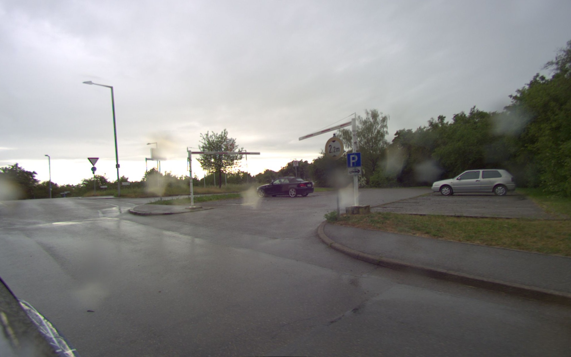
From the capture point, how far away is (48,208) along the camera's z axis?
629 inches

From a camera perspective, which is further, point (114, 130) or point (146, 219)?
point (114, 130)

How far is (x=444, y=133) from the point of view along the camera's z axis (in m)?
30.8

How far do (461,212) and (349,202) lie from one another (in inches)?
207

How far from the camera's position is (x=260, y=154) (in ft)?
44.3

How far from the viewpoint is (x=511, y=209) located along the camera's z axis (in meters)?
8.59

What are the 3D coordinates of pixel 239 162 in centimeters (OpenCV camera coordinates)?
(-522, -180, 3731)

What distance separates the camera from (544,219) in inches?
237

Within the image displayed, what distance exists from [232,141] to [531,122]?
29942mm

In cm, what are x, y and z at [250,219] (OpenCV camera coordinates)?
(-94, 126, 911)

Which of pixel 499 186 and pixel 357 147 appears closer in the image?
pixel 499 186

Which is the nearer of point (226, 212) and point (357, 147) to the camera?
point (226, 212)

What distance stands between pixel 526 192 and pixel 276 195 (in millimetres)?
14535

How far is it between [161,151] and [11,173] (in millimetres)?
61171

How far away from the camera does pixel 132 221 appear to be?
10642 millimetres

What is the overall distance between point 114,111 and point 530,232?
82.6ft

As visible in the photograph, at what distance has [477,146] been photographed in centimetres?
2371

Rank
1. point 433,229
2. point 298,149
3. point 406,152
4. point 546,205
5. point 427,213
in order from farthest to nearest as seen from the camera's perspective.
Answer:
point 406,152 → point 298,149 → point 546,205 → point 427,213 → point 433,229

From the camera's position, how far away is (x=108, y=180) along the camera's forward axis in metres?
62.6

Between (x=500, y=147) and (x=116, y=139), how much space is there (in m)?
33.1

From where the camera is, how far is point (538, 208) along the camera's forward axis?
877 cm

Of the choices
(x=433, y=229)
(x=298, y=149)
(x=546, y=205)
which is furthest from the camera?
(x=298, y=149)

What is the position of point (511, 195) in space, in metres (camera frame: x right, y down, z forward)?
(11.20, 0.86, 14.40)
